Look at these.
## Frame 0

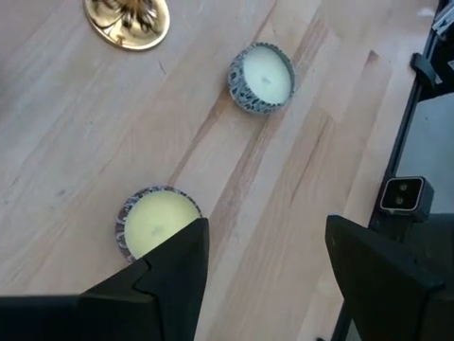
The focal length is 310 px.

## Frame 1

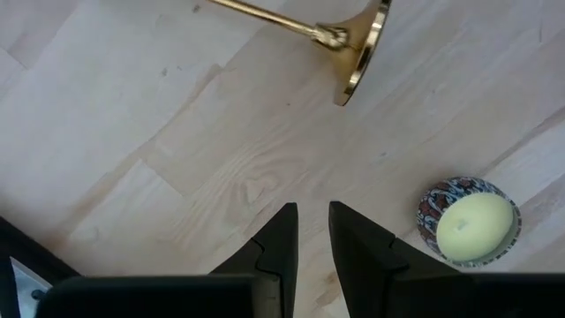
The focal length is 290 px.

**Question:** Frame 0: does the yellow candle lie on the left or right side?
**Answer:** left

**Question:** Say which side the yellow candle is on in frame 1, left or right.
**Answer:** right

